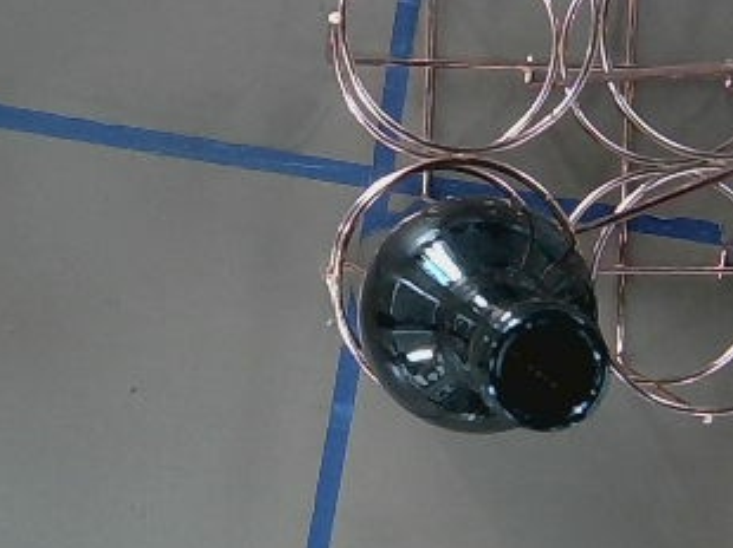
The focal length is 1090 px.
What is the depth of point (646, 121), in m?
0.48
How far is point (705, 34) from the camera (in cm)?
47.4
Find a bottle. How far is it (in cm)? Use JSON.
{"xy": [514, 364], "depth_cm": 22.8}
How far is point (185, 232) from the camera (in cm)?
47.3
